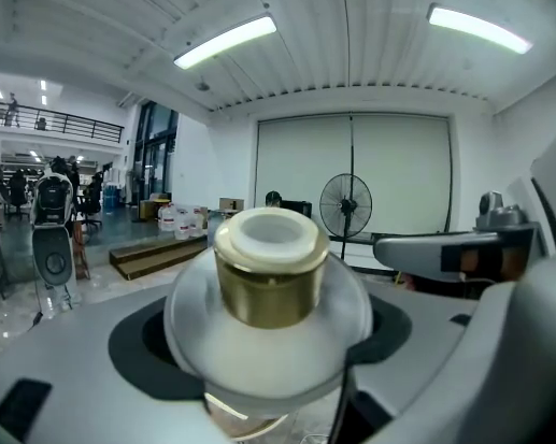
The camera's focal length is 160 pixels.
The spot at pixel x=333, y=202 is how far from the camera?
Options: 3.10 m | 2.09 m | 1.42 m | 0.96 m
2.09 m
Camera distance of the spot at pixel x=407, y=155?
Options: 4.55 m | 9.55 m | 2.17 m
2.17 m
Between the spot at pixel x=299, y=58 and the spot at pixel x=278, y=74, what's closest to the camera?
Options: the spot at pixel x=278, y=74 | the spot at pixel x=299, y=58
the spot at pixel x=299, y=58
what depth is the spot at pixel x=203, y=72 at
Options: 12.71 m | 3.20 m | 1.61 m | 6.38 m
1.61 m
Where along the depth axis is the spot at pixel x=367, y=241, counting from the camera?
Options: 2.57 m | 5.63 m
2.57 m
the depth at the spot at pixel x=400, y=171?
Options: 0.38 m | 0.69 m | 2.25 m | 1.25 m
2.25 m
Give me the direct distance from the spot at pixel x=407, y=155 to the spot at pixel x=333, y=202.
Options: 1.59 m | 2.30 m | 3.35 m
1.59 m
